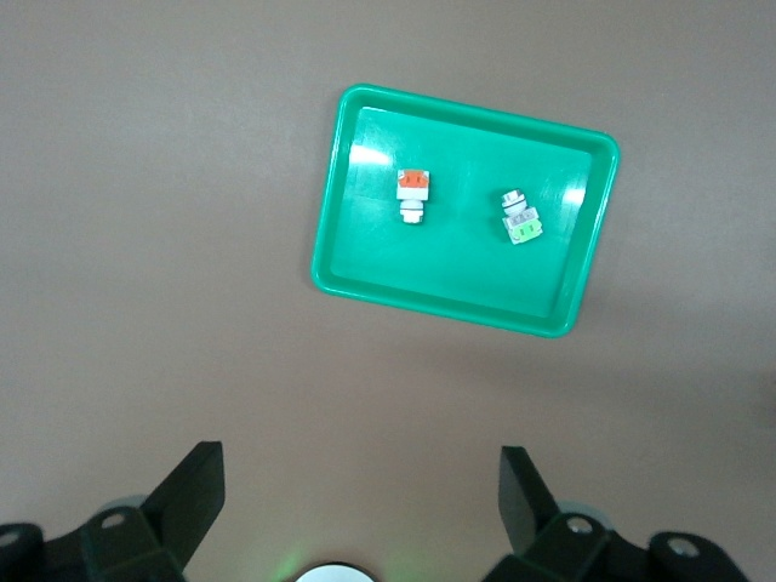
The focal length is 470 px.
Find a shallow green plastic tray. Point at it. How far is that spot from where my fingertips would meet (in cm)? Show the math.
Where the fingertips would meet: at (362, 473), depth ~ 16.4 cm
Shallow green plastic tray: at (454, 266), depth ~ 60.5 cm
Ahead = object depth - fingertip depth = 60.5 - 16.4 = 44.1 cm
Right of the fingertips ~ 9.0 cm
Down from the fingertips ~ -10.1 cm
Total distance = sqrt(ahead**2 + right**2 + down**2) = sqrt(44.1**2 + 9.0**2 + (-10.1)**2) = 46.1 cm
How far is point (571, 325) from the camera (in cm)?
58.9
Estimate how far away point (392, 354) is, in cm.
63.0
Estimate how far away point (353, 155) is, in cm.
58.2
